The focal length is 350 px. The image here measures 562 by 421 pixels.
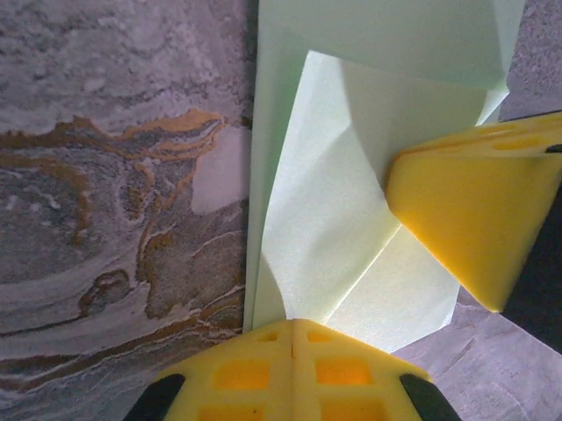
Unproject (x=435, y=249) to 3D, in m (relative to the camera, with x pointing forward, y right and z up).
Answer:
(0.083, 0.036, -0.009)

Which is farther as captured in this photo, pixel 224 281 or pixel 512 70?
pixel 512 70

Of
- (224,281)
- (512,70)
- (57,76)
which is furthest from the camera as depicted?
(512,70)

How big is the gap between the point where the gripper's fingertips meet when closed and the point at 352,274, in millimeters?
26

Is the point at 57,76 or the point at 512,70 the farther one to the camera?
the point at 512,70

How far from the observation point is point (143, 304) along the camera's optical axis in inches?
2.70

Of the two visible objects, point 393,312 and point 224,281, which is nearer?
point 224,281

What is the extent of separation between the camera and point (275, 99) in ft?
0.233

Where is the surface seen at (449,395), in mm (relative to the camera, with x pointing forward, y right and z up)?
(168, 81, -91)

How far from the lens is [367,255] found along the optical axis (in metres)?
0.101

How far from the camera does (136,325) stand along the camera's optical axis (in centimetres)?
6.9

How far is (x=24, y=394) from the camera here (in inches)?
2.41

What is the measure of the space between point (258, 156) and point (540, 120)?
0.248 feet

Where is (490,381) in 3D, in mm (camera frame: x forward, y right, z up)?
(196, 118, -98)

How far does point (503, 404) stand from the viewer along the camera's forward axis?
0.731 feet

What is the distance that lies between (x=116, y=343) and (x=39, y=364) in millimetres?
13

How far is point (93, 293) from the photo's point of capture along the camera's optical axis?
0.063m

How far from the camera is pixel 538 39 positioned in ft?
0.393

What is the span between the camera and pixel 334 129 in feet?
0.265

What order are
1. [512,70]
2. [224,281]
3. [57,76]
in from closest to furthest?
[57,76], [224,281], [512,70]

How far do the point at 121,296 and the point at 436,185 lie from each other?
0.237 feet

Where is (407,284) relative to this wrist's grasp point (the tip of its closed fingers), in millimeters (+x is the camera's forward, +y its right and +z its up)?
(25, 40, 10)

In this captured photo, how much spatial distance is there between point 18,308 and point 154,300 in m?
0.022

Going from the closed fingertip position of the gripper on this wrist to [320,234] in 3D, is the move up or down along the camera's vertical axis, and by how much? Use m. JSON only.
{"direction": "up", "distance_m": 0.029}

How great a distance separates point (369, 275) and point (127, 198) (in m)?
0.073

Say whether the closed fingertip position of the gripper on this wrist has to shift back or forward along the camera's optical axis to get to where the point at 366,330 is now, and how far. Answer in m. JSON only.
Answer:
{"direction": "forward", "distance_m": 0.020}

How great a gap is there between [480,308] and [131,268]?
156 mm
